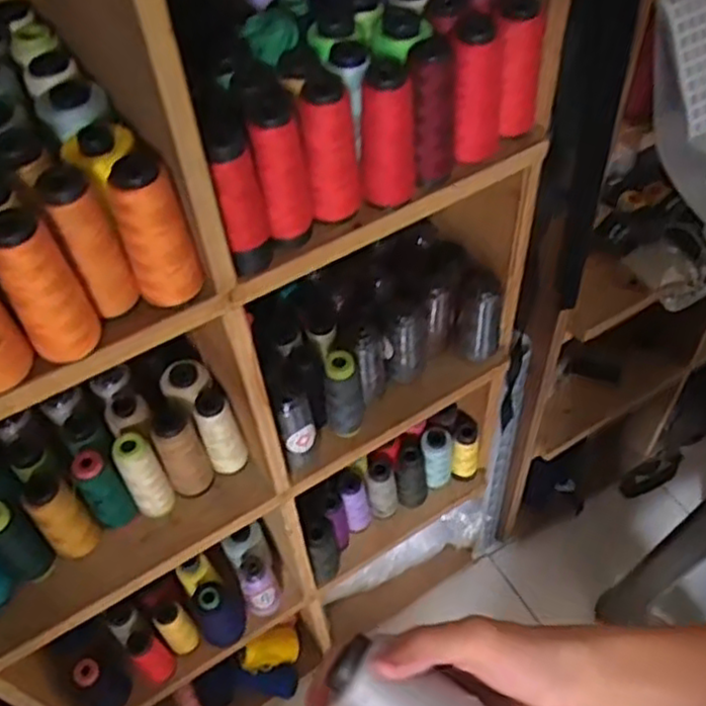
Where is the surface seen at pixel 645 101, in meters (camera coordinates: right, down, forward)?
(0.273, -0.235, 0.674)

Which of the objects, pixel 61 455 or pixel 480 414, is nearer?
pixel 61 455

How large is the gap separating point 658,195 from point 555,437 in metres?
0.41

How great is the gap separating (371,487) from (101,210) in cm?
66.6

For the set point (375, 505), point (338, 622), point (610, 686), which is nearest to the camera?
point (610, 686)

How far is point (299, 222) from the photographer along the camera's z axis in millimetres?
561

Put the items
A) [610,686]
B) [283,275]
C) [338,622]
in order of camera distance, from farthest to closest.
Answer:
[338,622]
[283,275]
[610,686]

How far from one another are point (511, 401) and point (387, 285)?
315 mm

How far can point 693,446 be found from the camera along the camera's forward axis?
1492 millimetres

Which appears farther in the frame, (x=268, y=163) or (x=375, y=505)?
(x=375, y=505)

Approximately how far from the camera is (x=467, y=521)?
1226 millimetres

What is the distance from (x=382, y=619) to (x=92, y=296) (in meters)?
0.97

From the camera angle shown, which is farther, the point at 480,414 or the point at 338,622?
the point at 338,622

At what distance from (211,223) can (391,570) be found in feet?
3.00

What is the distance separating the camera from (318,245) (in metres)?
0.58

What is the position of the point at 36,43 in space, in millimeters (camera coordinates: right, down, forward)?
(-248, -242, 566)

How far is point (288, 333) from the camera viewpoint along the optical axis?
0.80 metres

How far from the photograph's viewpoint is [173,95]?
41.7cm

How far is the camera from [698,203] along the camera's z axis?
2.422 ft

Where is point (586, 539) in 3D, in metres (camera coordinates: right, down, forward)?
(0.459, 0.367, 1.421)

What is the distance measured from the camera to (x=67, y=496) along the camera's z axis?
2.285ft

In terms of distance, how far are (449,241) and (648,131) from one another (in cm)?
25.6

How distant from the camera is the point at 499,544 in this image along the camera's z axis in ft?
4.54
